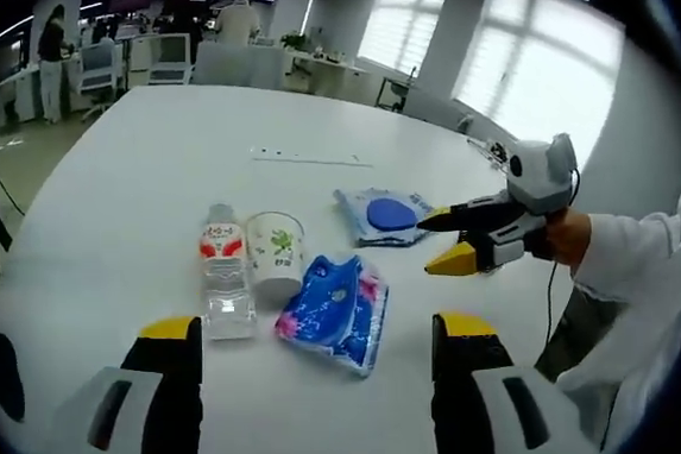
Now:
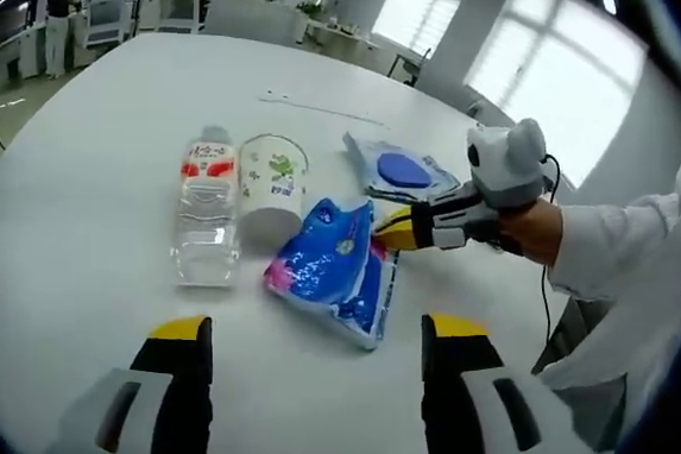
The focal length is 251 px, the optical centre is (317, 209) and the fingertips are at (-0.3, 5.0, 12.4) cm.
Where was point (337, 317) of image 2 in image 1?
[332, 356]
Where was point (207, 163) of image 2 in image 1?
[221, 244]
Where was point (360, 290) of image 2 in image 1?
[353, 330]
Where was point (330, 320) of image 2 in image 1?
[328, 357]
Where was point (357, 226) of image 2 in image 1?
[348, 277]
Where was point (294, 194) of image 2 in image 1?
[293, 263]
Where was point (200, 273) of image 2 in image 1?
[224, 330]
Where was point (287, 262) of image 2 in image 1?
[292, 313]
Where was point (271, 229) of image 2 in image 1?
[277, 293]
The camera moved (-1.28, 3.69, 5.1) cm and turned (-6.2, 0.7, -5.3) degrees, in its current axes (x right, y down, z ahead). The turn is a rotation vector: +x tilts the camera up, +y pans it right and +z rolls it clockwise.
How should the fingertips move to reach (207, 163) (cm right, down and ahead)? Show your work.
Match in image 1: (221, 244)
Lens distortion: too large to triangulate
Depth: about 18.7 cm
Right of the camera: about -8.9 cm
Down from the camera: about -3.7 cm
Offset = (right, down, depth) - fingertips = (-8.9, -3.7, 18.7) - (-0.3, 5.0, 12.4) = (-8.6, -8.7, 6.3) cm
If I closed now, would that point be between the fingertips? no
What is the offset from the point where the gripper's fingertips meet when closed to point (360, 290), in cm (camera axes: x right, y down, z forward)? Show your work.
Match in image 1: (353, 330)
Lens distortion: small
With the camera's turn undone = (353, 330) rotated by (6.2, -0.7, 5.3) degrees = (339, 300)
Disparity in x = 339 - 360 = -21 px
Pixels from centre = 339 - 317 = 22 px
Depth = (focal length * move right - pixels from centre * move ahead) / disparity = (251 * (-1.28) - 22 * 5.1) / (-21) = (-321.28 - 112.2) / (-21) = -433.48 / (-21) = 20.6 cm
Right of the camera: about 3.8 cm
Down from the camera: about 7.0 cm
Offset = (right, down, depth) - fingertips = (3.8, 7.0, 20.6) - (-0.3, 5.0, 12.4) = (4.1, 2.0, 8.2) cm
If I closed now, would that point be between the fingertips? no
